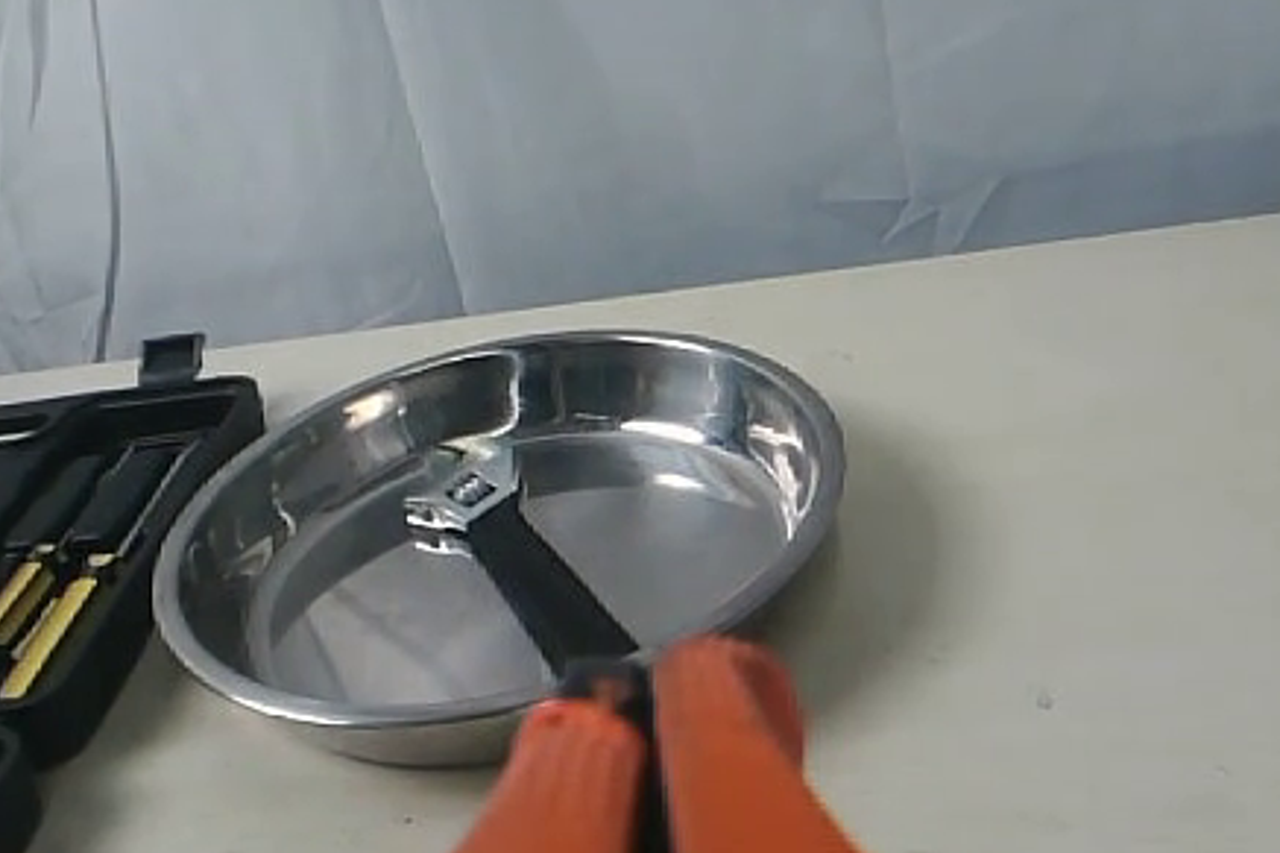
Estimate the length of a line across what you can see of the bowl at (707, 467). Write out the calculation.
Physical size ≈ 22.1 cm
Edges: (209, 688), (790, 370)
Size in pixels = sqrt((790 - 209)^2 + (688 - 370)^2) = 662 px
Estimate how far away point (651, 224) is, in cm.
76.4
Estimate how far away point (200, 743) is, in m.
0.461
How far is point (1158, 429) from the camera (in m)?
0.514
